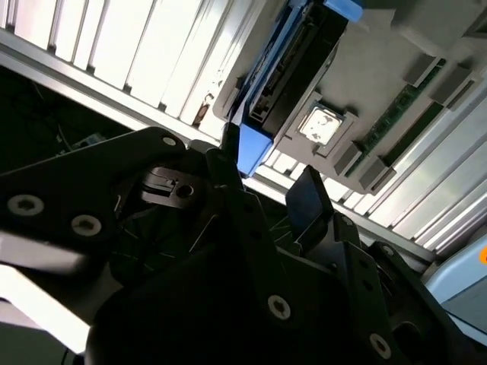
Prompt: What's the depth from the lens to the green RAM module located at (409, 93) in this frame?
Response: Around 28.1cm.

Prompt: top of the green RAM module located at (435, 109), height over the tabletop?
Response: Around 2.0cm.

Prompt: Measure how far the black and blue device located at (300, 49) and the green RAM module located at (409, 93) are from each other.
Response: Around 18.9cm.

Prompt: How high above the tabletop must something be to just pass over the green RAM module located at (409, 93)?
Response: Around 2.7cm.

